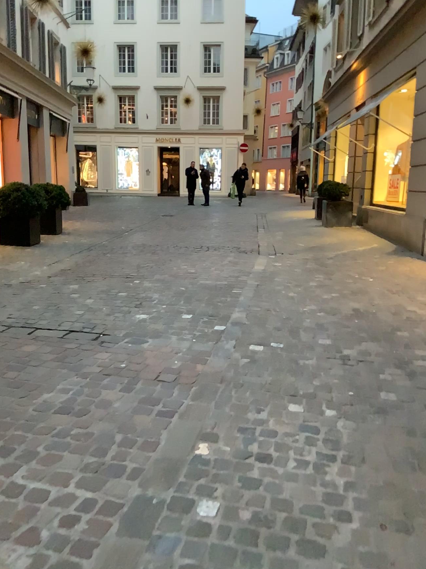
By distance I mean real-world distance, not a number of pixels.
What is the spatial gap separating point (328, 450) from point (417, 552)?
641mm

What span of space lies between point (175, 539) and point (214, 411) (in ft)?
3.18

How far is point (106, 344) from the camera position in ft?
11.9

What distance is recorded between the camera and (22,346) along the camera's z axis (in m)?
3.54

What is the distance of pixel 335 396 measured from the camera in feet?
9.70

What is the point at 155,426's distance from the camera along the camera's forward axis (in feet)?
8.39

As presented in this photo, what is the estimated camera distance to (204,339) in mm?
3821

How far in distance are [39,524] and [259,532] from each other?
2.52 ft

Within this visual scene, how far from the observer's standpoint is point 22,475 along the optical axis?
2.13 metres

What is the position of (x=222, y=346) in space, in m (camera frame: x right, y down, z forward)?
(0.06, 0.44, 3.69)

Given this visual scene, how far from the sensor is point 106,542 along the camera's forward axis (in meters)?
1.78

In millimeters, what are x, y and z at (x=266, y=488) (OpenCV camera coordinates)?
(213, 808, 2101)

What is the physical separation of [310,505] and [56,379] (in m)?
1.67

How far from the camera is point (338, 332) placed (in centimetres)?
411

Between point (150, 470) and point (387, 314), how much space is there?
3062 mm

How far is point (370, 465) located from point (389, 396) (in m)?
0.76

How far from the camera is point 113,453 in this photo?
7.57 feet

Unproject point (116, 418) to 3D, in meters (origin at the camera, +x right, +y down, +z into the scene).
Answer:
(-0.48, 0.66, 2.61)
